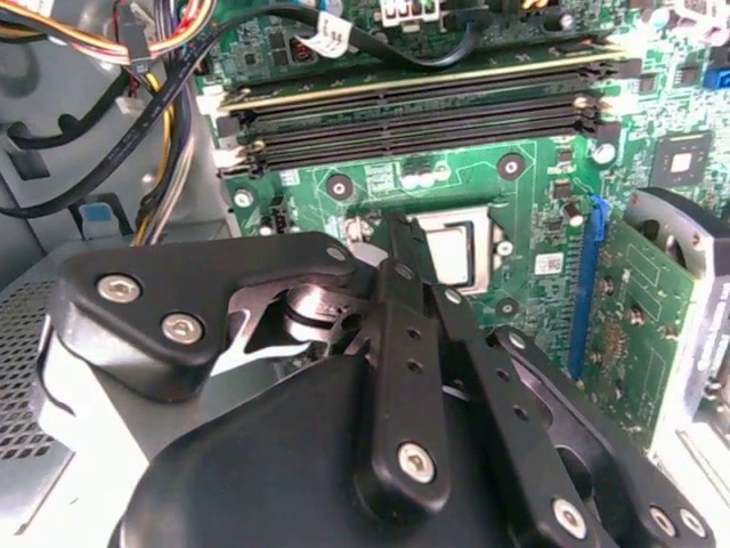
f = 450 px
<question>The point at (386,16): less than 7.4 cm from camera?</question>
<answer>no</answer>
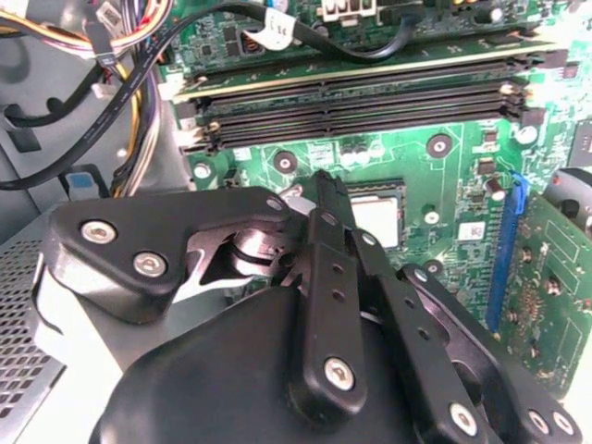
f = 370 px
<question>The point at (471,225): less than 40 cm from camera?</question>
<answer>yes</answer>
